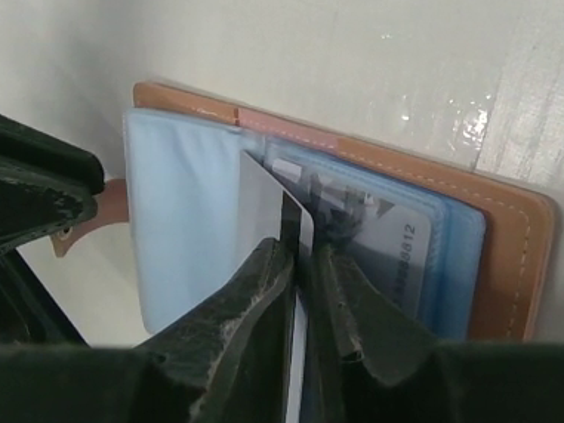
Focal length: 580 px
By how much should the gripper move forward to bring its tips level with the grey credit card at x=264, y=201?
Still 0.023 m.

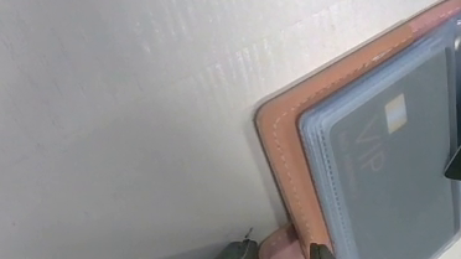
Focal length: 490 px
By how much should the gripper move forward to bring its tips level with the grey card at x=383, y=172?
Still 0.027 m.

